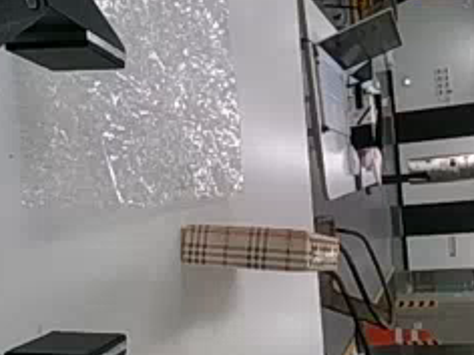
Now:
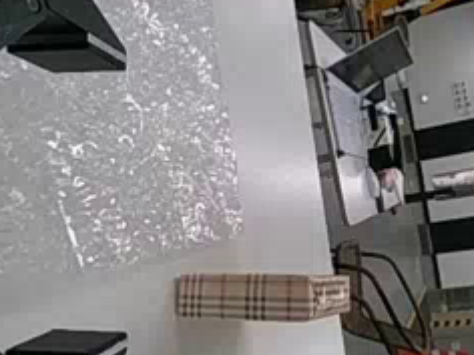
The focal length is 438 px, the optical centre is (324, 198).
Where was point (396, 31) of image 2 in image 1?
[388, 12]
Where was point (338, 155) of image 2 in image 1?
[323, 130]
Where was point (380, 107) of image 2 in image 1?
[366, 86]
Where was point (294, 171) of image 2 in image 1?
[287, 139]
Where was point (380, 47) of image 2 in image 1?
[371, 26]
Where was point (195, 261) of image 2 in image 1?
[197, 215]
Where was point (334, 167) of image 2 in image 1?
[318, 142]
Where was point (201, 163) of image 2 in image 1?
[210, 123]
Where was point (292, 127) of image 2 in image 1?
[286, 97]
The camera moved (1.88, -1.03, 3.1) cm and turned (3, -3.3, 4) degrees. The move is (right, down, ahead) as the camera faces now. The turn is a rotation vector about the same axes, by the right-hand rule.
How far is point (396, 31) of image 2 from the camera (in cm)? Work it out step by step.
In image 1: (388, 12)
Lens distortion: small
Without the rotation = (388, 12) rotated by (-3, 3.3, -4) degrees = (400, 32)
Disparity in x = 400 - 396 = 4 px, too small to triangulate
Depth by eye ≈ 119.0 cm
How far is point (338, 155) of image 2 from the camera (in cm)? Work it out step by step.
In image 1: (323, 130)
Lens distortion: small
Without the rotation = (323, 130) rotated by (-3, 3.3, -4) degrees = (344, 153)
Disparity in x = 344 - 338 = 6 px, too small to triangulate
Depth by eye ≈ 123.6 cm
